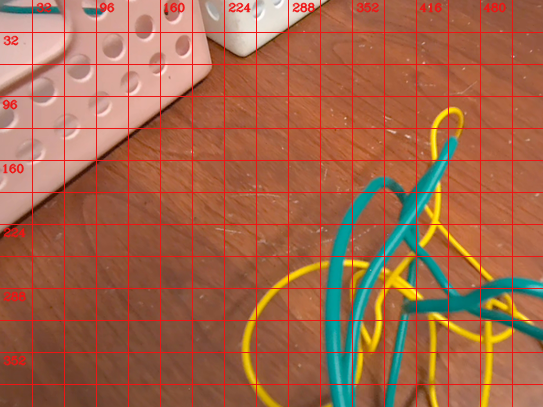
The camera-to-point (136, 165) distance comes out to 7.2 inches.
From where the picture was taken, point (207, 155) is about 7.2 inches away.
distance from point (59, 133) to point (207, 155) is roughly 2.1 inches
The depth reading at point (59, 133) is 6.4 inches.
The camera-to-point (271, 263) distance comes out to 5.9 inches.
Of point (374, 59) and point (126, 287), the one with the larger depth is point (374, 59).
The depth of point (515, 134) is 6.6 inches.
